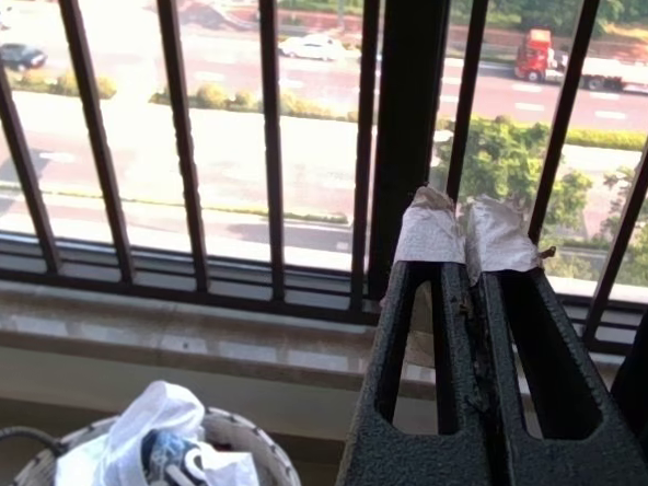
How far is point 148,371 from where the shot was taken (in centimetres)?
123.4

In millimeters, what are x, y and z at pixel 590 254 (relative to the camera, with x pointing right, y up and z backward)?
(408, -17, -1059)

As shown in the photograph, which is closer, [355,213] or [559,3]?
[559,3]

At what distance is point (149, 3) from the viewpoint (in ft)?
3.01

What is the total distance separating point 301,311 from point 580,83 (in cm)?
56.2

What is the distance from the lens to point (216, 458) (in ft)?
2.87

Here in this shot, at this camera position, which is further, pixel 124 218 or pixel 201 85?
pixel 124 218

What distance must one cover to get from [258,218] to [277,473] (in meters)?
0.39

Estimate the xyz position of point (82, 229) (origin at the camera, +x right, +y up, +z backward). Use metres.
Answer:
(-0.392, 0.023, -1.230)

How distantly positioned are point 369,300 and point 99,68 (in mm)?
521

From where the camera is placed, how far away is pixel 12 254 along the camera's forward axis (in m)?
1.25

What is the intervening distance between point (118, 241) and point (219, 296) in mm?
175

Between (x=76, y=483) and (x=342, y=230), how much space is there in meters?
0.52

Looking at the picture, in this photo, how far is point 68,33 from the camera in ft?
3.12

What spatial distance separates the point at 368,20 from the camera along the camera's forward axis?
88.2cm

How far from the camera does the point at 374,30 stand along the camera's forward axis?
89.1 centimetres

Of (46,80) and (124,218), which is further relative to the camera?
(124,218)

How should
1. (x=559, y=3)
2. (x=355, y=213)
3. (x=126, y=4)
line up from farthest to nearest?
(x=355, y=213), (x=126, y=4), (x=559, y=3)

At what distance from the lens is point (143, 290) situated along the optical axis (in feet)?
3.95

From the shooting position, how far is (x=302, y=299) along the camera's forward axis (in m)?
1.17

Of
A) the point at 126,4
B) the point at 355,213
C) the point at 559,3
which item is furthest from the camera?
the point at 355,213

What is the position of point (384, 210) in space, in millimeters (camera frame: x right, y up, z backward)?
(92, 48, -1061)

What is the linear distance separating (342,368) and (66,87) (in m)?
0.57
